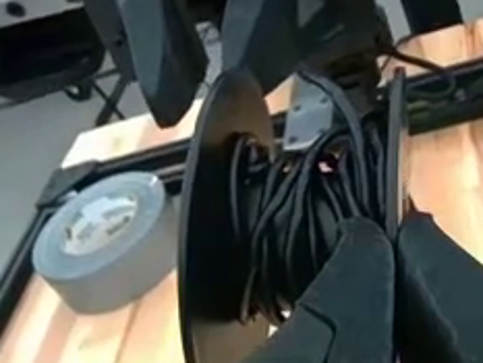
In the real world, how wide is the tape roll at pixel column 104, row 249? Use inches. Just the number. 4.9
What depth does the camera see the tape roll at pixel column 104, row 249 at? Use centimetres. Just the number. 59.0
